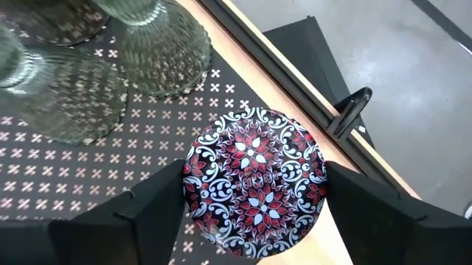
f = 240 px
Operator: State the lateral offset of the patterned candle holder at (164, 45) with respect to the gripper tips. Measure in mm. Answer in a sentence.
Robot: The lateral shift required before the jaws line up with the patterned candle holder at (164, 45) is 51 millimetres left.
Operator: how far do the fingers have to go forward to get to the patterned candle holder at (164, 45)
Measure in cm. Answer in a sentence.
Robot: Counting only the direction the gripper points, the patterned candle holder at (164, 45) is ahead of the jaw tips by 4.9 centimetres.
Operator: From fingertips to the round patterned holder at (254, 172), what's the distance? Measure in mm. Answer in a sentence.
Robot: The distance separating the round patterned holder at (254, 172) from the fingertips is 14 millimetres.
